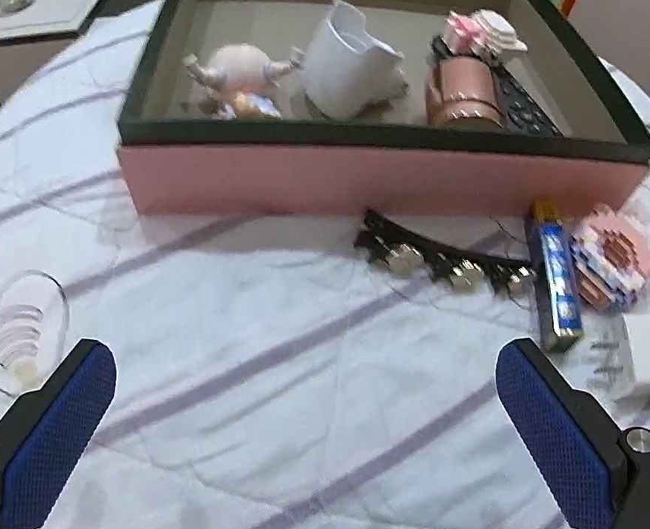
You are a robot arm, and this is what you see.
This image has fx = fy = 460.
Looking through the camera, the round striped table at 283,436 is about 17 centimeters away.
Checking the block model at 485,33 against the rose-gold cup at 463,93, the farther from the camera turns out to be the block model.
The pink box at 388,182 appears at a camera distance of 21 centimeters.
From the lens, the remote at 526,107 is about 26 centimeters away.
